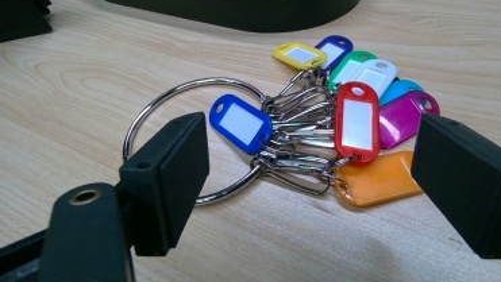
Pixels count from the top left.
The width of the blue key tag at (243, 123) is 2 cm.
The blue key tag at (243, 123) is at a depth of 15 cm.
